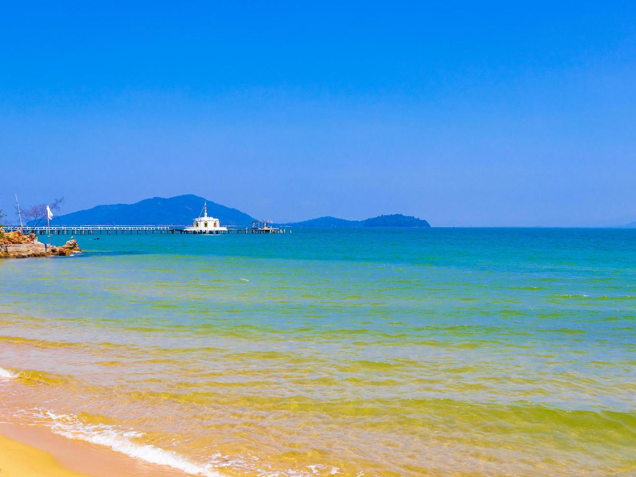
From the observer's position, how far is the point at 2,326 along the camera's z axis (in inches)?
509

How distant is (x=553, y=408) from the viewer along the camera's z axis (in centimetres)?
726

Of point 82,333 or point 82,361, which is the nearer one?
point 82,361

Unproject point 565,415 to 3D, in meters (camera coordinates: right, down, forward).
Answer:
(3.38, 2.43, 6.99)

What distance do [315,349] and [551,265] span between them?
103ft

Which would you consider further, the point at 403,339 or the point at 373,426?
the point at 403,339

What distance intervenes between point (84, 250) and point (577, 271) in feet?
167

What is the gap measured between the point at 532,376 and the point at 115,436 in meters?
6.80

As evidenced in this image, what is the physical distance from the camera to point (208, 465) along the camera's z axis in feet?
17.4

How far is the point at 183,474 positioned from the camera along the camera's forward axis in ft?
16.7

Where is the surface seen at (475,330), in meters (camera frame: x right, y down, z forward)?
(4.01, 2.36, 13.01)

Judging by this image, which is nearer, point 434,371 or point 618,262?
point 434,371

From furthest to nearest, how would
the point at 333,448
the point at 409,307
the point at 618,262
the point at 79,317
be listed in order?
1. the point at 618,262
2. the point at 409,307
3. the point at 79,317
4. the point at 333,448

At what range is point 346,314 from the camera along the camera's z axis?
50.9 ft

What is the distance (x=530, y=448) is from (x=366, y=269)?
93.0 feet

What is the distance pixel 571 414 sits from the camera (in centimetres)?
703

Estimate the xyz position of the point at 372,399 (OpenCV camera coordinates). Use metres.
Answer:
(0.80, 2.39, 7.48)

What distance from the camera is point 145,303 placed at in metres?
17.3

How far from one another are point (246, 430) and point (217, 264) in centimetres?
3344

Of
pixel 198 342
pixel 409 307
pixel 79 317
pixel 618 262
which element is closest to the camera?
pixel 198 342

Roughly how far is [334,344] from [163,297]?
32.8ft

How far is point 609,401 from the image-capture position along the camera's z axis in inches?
301

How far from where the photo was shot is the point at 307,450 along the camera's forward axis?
18.8 feet
